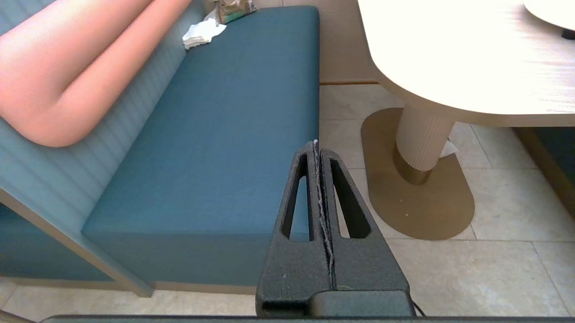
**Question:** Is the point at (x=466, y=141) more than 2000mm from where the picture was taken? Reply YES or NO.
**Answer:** NO

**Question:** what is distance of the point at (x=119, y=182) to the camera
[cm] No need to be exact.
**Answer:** Depth: 65cm.

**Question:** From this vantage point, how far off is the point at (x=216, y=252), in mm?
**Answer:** Maybe 612mm.

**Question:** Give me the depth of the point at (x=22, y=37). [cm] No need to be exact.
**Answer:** Roughly 45cm from the viewpoint.

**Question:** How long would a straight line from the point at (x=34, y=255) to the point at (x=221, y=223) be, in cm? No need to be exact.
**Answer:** Estimated: 47cm.

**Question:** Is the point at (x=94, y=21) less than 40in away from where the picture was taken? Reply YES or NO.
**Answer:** YES

